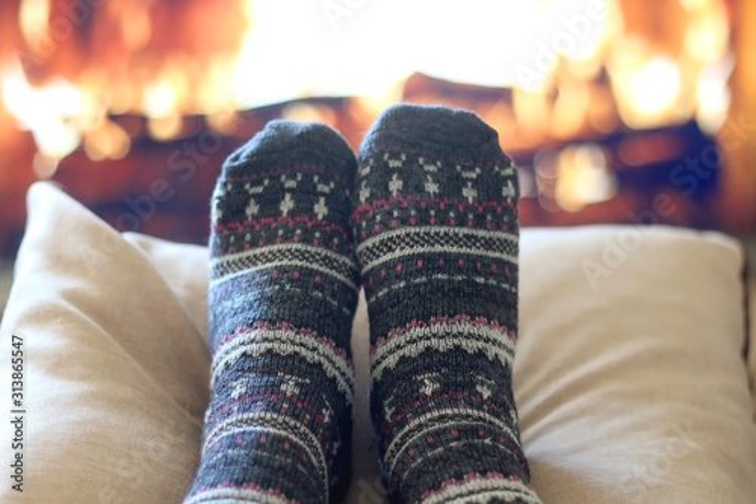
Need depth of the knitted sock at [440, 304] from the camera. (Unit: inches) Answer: Around 31.3 in.
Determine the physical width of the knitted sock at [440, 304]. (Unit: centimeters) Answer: I'd estimate 9.2 cm.
